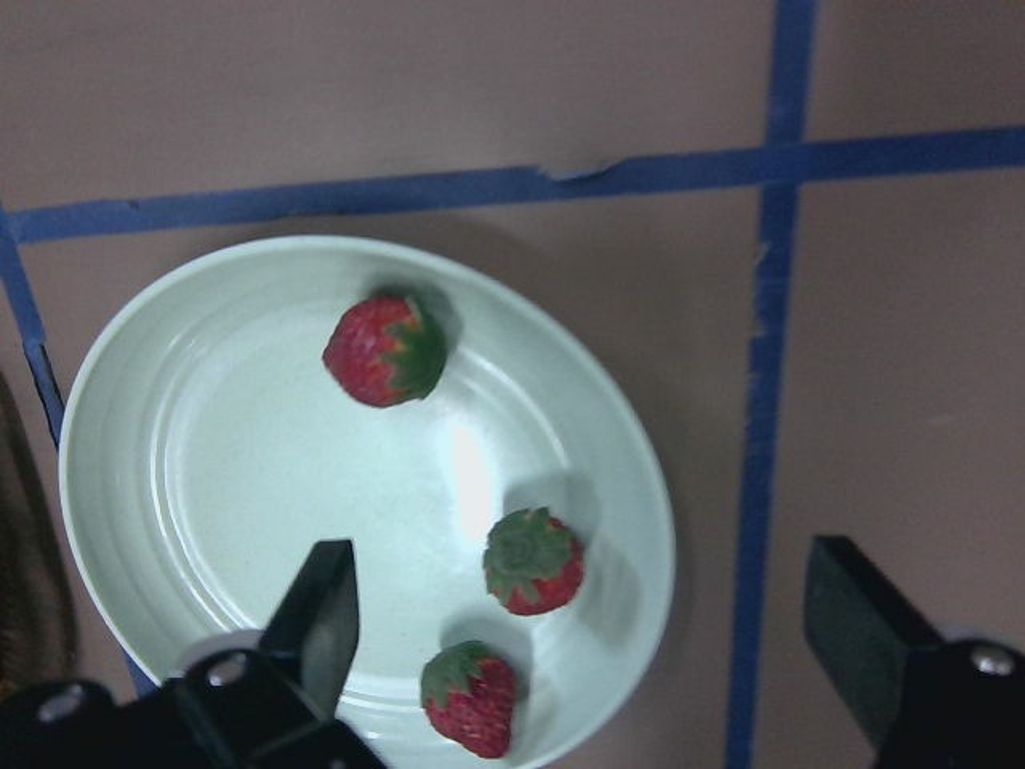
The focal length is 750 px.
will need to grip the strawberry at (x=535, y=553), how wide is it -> 3.1 cm.
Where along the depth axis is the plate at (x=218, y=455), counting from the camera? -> 24.9 cm.
